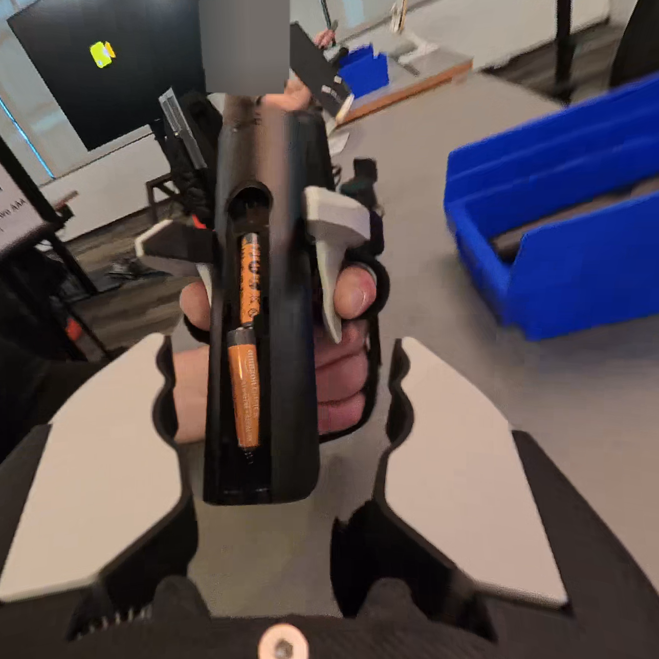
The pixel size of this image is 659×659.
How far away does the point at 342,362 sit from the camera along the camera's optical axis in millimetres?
226

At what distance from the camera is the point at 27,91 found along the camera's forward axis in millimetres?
4418

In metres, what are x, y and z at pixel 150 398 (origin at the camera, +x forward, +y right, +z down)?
(0.091, -0.042, 0.017)

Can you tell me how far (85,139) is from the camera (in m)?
3.481

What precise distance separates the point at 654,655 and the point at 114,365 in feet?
0.375

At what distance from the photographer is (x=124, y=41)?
3124 mm

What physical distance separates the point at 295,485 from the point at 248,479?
0.016 metres

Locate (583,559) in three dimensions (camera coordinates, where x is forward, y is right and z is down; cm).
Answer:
(6.6, 3.9, 3.6)

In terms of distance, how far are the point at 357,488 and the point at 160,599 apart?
24.4cm

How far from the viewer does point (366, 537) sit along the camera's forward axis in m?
0.245

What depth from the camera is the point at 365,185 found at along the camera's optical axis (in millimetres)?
886

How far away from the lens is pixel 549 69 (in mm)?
3901

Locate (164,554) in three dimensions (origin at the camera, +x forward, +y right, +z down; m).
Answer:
(0.063, -0.028, 0.038)

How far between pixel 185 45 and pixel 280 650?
3.909 m

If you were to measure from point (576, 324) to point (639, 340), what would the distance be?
39 mm

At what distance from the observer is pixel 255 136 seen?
0.189 meters

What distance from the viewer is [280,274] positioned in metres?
0.163
